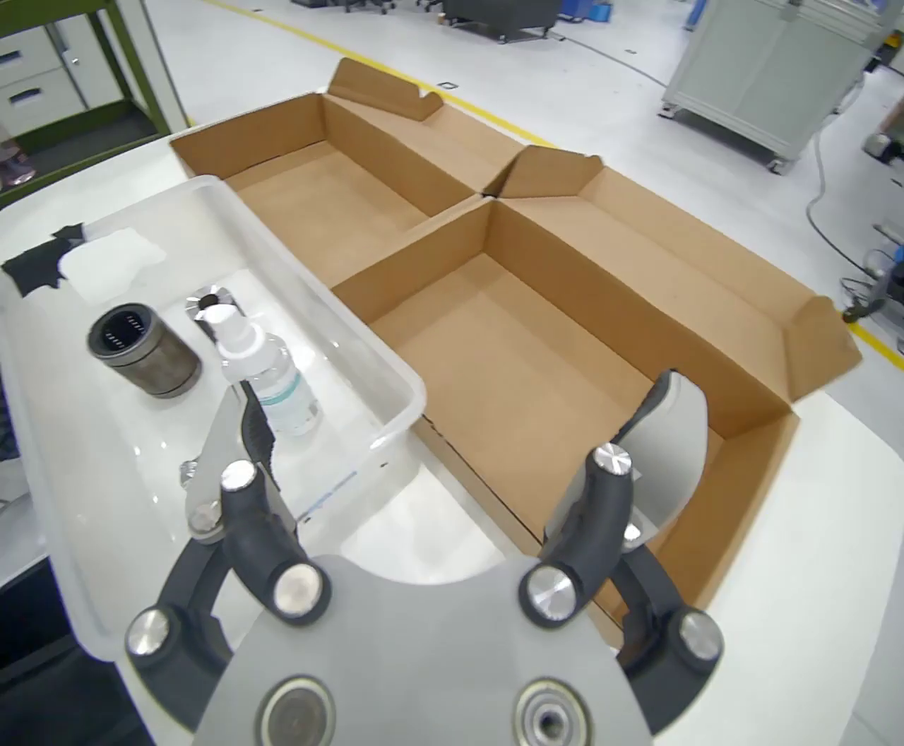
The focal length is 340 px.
1. Along the viewing direction, how far away is the small steel cylinder located at <161, 350>? Tell me briefly.
I'd estimate 25.6 cm.
2. To grasp the small steel cylinder located at <161, 350>, what opening width is needed? Tell me briefly.
That'd be about 5.1 cm.
